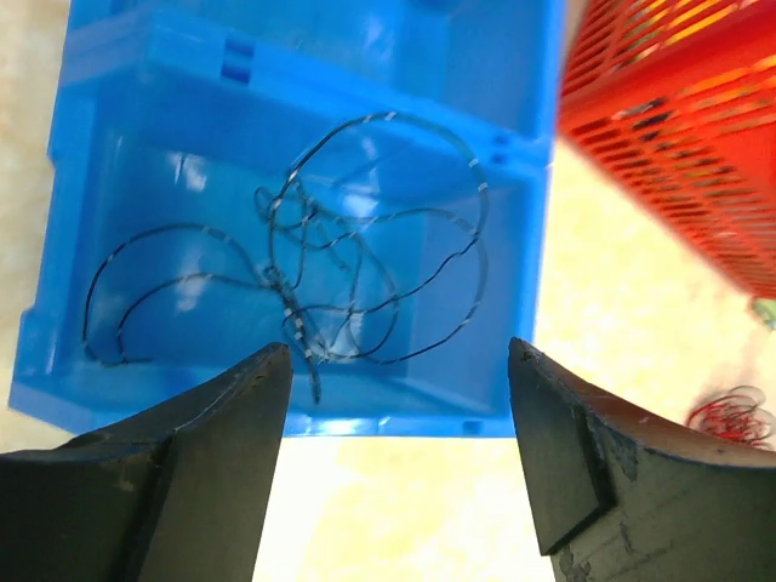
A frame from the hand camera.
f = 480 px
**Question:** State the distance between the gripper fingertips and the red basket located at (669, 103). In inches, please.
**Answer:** 11.6 inches

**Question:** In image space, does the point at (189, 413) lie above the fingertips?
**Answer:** No

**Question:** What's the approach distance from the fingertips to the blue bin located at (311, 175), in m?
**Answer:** 0.166 metres

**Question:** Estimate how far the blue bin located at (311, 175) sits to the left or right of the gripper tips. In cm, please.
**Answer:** Left: 5.5 centimetres

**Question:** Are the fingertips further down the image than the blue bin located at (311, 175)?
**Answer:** Yes

